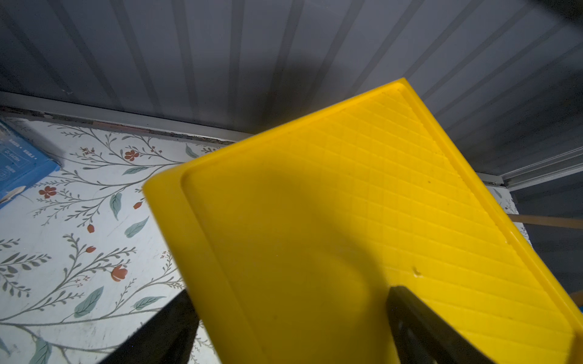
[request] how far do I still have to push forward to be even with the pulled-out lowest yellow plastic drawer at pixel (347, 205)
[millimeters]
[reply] 27mm forward.
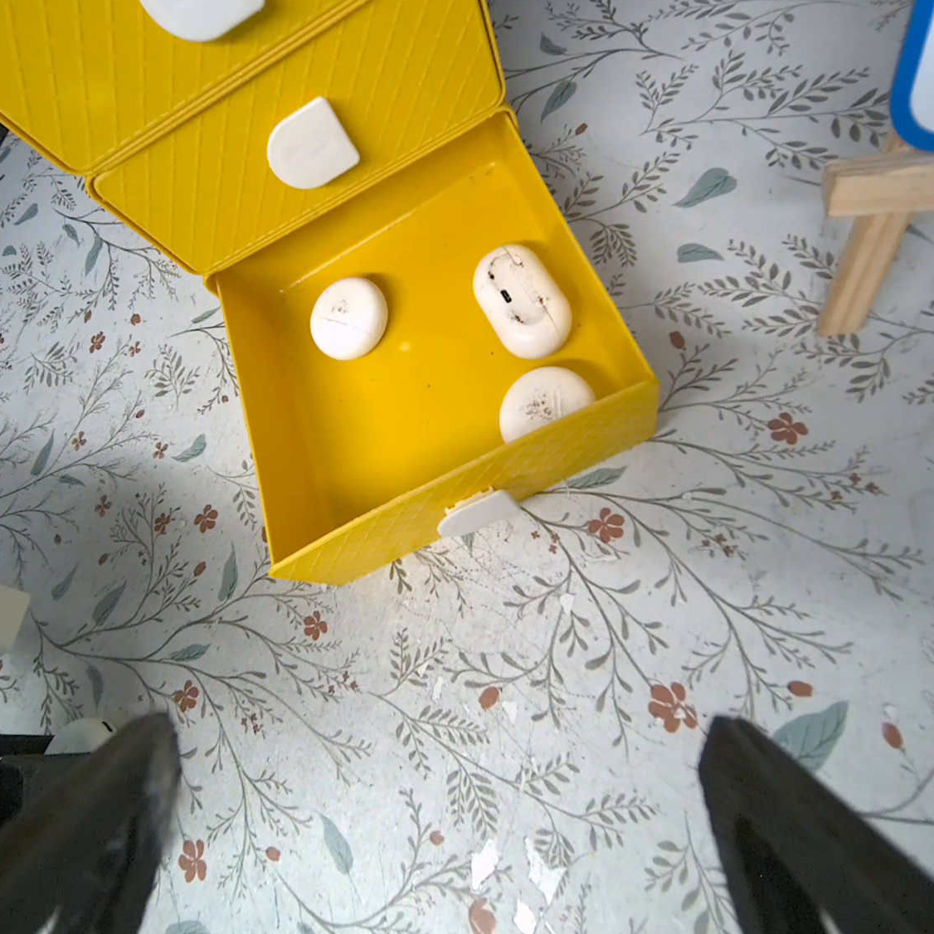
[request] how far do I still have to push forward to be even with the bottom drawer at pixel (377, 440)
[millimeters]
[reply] 230mm forward.
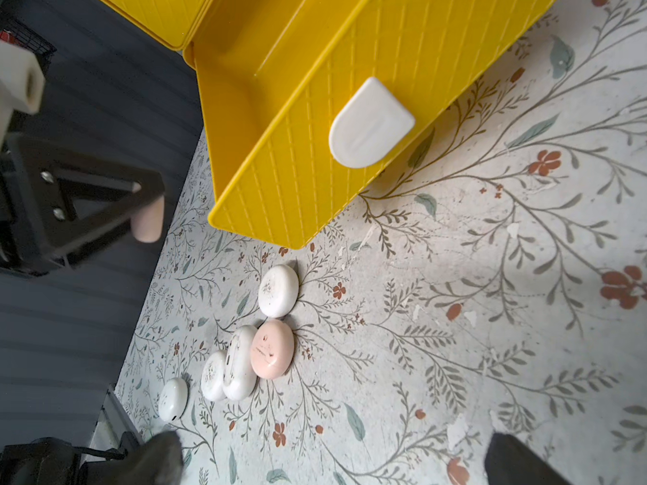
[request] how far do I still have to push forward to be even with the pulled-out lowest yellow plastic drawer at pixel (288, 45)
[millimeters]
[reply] 275mm forward.
